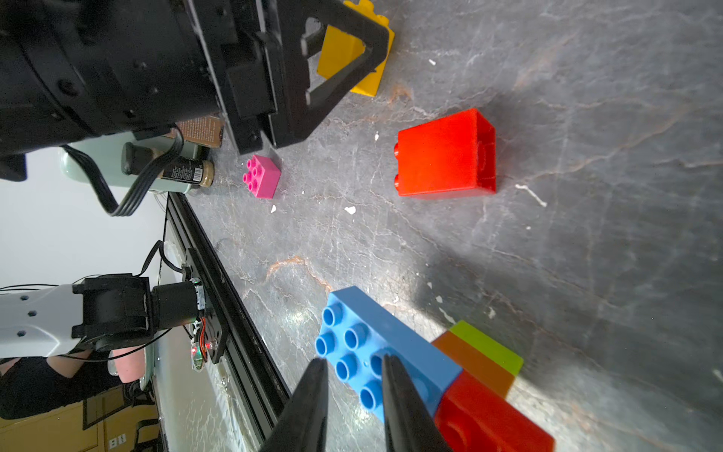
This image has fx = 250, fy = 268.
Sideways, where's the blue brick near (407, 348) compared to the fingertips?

Right 0.021 m.

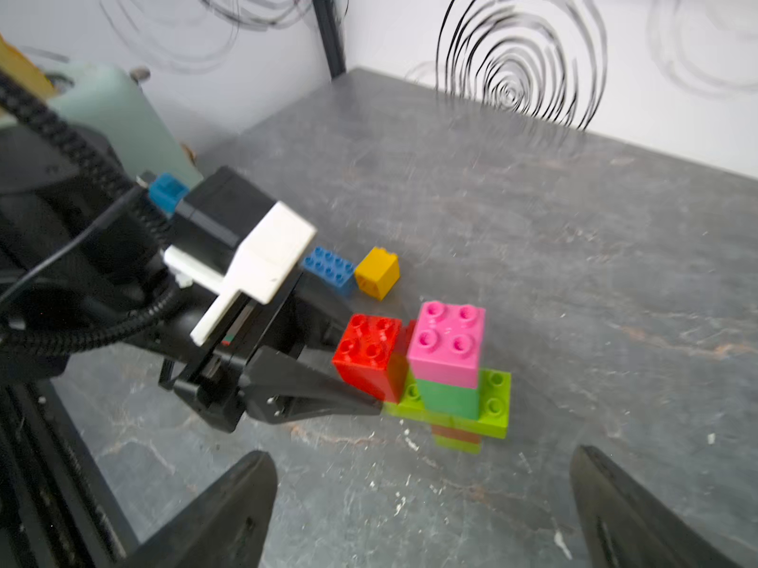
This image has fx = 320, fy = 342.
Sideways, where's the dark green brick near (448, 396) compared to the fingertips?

Right 0.012 m.

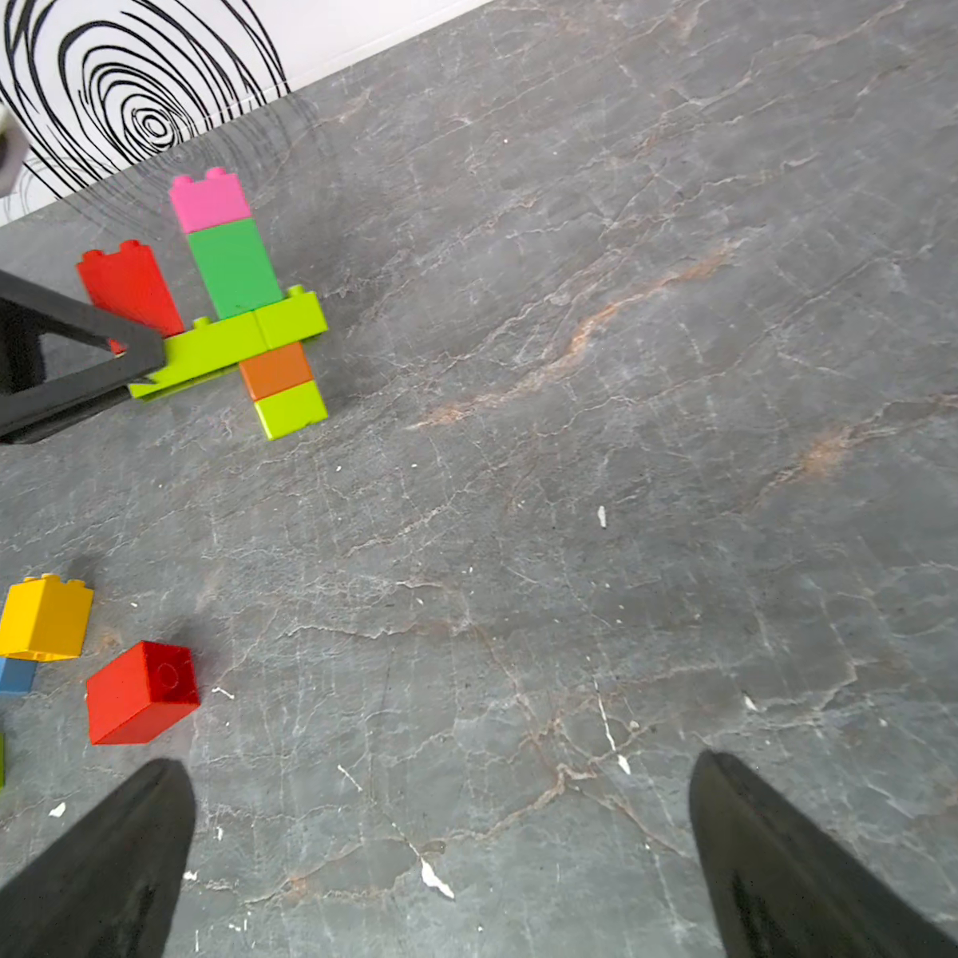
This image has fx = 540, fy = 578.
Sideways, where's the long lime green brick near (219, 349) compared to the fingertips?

Left 0.107 m.

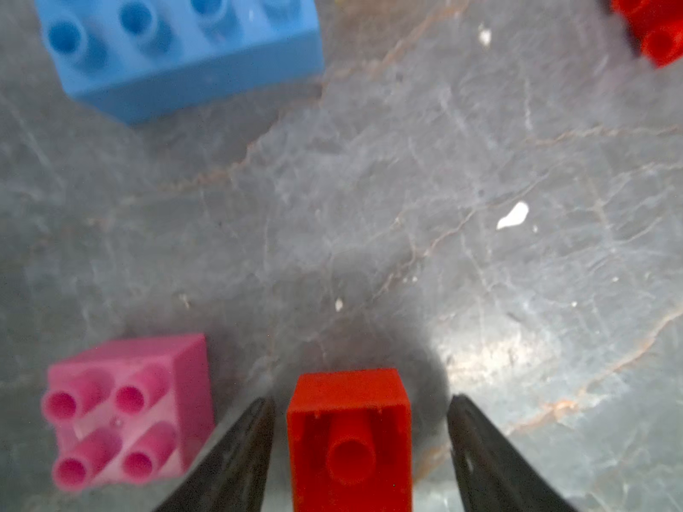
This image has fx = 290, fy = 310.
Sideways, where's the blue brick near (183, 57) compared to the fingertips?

Left 0.043 m.

